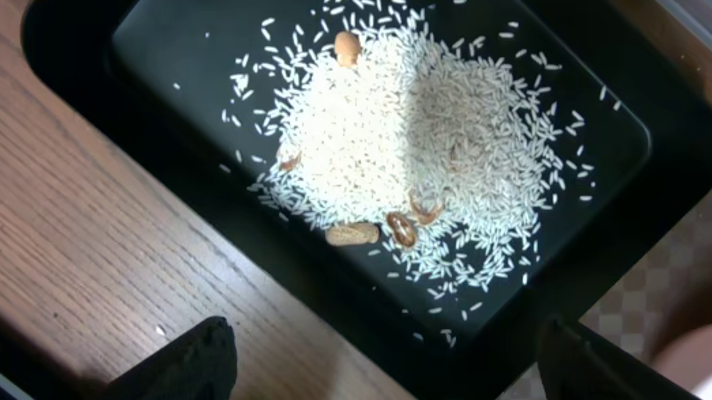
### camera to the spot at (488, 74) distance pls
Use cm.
Approx. 21.7 centimetres.

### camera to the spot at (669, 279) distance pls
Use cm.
Approx. 23.1 centimetres.

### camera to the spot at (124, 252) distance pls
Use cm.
Approx. 25.1 centimetres.

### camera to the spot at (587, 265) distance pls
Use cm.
Approx. 21.8 centimetres.

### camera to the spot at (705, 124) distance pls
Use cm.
Approx. 18.5 centimetres.

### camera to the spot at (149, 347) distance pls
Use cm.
Approx. 26.2 centimetres.

